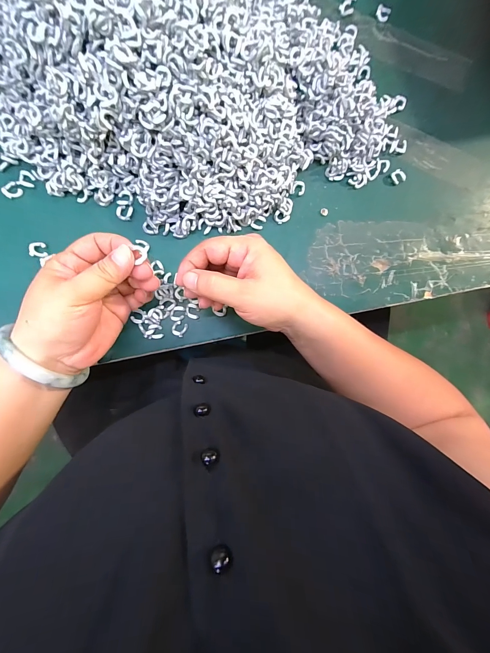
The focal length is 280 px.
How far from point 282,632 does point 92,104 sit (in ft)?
1.210

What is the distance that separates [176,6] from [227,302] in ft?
0.827

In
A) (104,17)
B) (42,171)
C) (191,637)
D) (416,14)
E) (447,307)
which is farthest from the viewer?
(447,307)

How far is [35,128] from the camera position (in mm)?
249

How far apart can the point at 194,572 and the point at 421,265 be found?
352 millimetres

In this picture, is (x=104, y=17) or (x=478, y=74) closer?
(x=104, y=17)

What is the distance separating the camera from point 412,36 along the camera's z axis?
1.058 feet

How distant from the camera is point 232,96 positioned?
0.815ft

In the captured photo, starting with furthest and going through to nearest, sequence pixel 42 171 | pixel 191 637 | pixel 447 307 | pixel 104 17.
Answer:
pixel 447 307
pixel 42 171
pixel 104 17
pixel 191 637

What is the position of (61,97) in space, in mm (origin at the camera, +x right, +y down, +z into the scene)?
(-154, -192, 232)

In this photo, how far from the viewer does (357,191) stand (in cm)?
31.5

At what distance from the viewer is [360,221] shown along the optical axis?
0.315 metres

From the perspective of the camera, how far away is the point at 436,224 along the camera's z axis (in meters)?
0.324

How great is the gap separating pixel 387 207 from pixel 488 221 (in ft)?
0.414

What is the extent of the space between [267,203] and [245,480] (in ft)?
0.816

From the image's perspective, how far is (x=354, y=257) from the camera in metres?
0.313

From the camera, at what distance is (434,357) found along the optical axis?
1.111 metres

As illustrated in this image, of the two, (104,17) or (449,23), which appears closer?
(104,17)

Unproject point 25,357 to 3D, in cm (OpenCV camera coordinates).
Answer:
(-15.2, 2.2, 19.1)

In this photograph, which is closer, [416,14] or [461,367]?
[416,14]

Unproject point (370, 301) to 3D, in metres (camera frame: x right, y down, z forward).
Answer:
(0.143, -0.028, 0.316)

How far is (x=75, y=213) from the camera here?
28.4 centimetres
